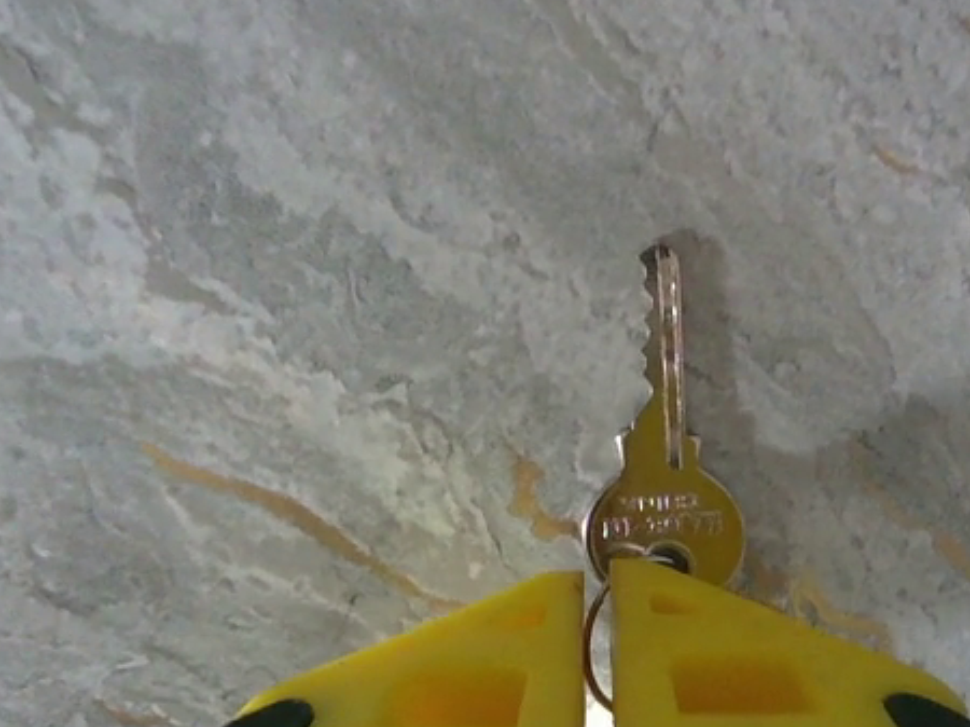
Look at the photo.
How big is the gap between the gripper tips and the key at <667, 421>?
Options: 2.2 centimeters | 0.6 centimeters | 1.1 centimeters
2.2 centimeters
